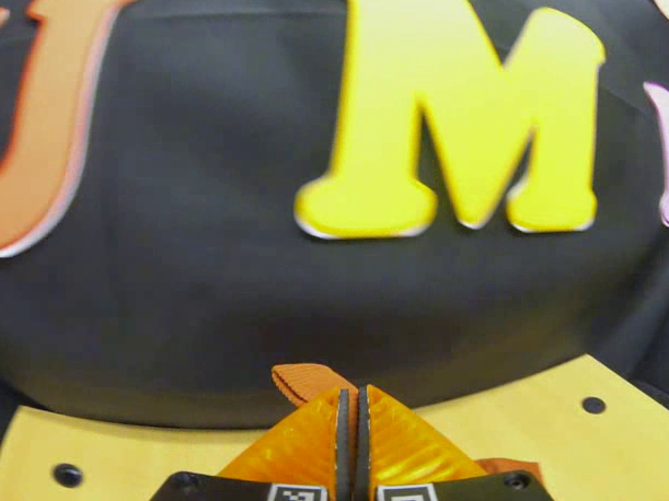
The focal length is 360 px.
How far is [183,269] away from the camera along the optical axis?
28.3 cm

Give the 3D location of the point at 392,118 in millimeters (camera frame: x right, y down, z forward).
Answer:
(47, -125, 270)

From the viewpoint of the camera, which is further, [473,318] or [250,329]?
[473,318]

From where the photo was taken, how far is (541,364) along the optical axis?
481mm

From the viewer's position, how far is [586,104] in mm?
296

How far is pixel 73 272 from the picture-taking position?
0.261 meters

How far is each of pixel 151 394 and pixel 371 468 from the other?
0.368 meters

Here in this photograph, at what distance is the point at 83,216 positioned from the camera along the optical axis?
9.68 inches

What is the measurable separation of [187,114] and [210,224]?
0.104 m

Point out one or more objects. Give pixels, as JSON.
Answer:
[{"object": "table", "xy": [648, 468]}]

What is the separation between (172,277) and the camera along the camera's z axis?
0.932ft

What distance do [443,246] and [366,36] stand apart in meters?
0.230

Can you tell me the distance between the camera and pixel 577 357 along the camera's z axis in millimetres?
507

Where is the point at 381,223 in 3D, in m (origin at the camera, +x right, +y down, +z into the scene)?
(0.041, -0.027, 0.303)

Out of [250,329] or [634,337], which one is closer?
[250,329]

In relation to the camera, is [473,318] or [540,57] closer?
[540,57]

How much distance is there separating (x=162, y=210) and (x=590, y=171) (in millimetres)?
460

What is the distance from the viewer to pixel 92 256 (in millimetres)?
261
